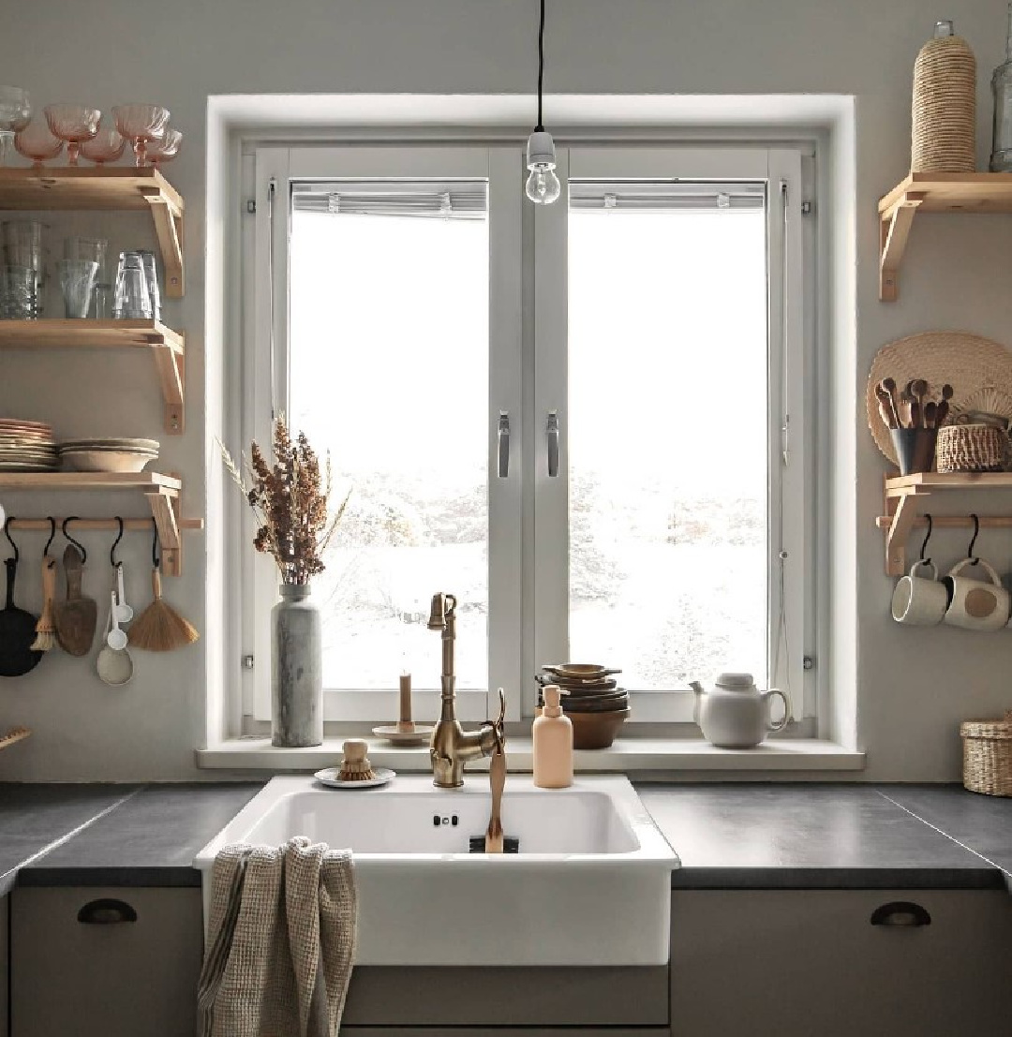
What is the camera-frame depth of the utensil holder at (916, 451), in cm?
214.1
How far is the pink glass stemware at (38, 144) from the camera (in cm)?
213.5
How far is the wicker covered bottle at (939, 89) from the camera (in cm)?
215.0
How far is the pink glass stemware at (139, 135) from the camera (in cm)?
211.7
